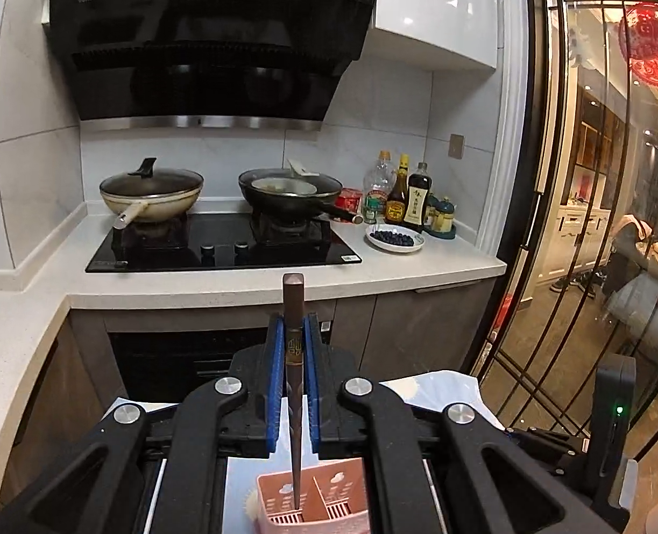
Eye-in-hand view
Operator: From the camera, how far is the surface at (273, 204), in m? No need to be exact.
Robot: around 0.92 metres
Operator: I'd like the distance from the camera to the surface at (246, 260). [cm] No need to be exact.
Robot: around 86 centimetres
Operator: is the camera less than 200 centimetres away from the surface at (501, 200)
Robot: yes
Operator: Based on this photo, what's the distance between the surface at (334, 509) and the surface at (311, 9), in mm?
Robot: around 1025 millimetres
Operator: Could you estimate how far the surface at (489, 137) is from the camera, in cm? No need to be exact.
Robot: around 104 centimetres
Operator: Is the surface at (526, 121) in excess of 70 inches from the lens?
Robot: no
